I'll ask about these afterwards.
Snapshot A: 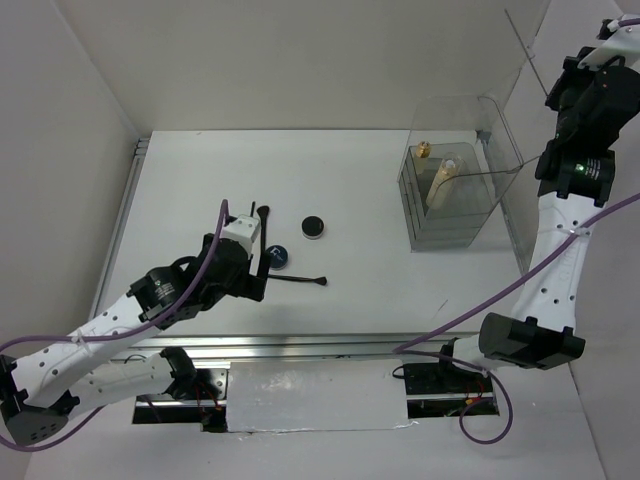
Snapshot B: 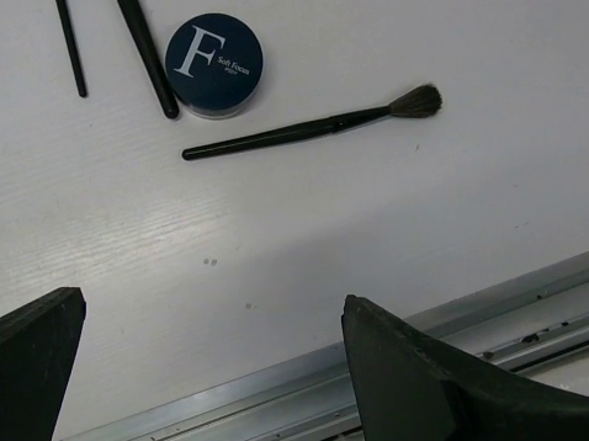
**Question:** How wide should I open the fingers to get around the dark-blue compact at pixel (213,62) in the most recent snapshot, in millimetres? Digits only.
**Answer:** 62

